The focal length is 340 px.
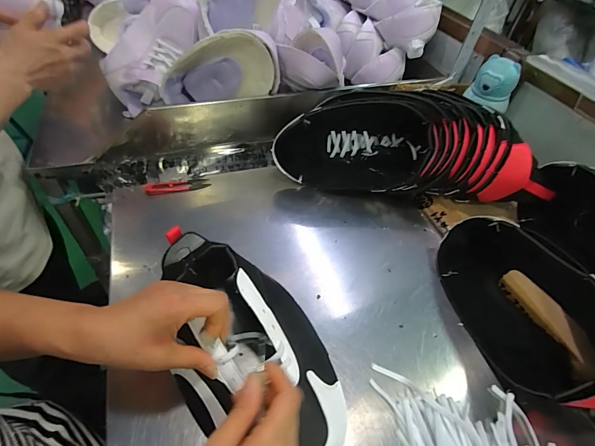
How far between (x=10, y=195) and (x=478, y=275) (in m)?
0.735

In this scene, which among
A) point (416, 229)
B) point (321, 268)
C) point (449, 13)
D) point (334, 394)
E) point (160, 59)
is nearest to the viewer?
point (334, 394)

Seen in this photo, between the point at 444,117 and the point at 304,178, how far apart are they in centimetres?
24.2

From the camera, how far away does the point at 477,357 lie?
41.2 centimetres

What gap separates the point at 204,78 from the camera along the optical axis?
59.7 centimetres

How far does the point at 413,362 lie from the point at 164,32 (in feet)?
2.224

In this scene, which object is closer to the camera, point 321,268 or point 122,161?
point 321,268

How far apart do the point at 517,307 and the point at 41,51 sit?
0.758 meters

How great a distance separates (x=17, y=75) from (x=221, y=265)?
396 millimetres

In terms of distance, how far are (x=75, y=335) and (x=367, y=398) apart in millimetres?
293

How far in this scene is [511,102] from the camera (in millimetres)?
630

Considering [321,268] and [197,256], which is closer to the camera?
[197,256]

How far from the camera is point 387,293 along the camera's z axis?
46.4 cm

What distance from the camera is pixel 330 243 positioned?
0.517 meters

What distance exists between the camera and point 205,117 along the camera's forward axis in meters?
0.567

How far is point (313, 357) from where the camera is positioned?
1.224 feet

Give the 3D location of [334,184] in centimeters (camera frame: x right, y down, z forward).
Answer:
(6.5, -6.8, 59.4)

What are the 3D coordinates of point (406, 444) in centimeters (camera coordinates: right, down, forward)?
(11.0, 22.3, 33.9)

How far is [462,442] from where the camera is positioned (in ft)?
1.104

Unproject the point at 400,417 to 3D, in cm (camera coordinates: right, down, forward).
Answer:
(10.9, 20.5, 35.6)

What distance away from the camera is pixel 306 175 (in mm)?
597

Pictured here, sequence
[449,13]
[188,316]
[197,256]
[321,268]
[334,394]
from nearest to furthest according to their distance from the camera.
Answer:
1. [188,316]
2. [334,394]
3. [197,256]
4. [321,268]
5. [449,13]

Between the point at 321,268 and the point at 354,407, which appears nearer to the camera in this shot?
the point at 354,407
